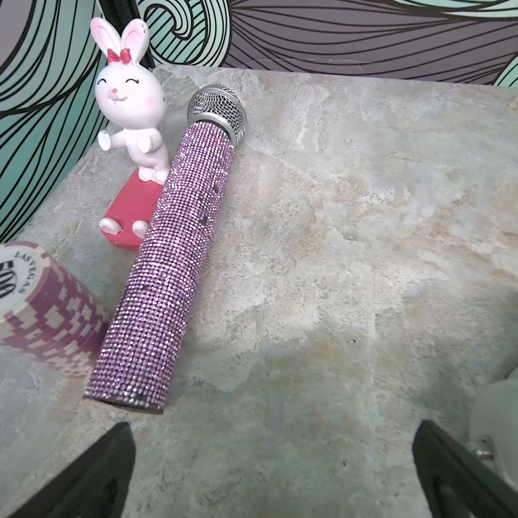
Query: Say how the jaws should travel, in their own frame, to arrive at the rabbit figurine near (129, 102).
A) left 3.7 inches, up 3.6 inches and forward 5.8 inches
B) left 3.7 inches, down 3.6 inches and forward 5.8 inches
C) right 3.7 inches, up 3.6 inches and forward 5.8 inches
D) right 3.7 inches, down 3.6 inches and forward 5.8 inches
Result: A)
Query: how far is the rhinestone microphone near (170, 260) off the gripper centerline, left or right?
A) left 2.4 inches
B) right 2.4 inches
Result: A)
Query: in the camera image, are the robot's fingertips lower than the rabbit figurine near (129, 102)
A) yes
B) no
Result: A)
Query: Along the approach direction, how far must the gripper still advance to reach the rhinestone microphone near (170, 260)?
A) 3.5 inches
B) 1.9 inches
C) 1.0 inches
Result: A)
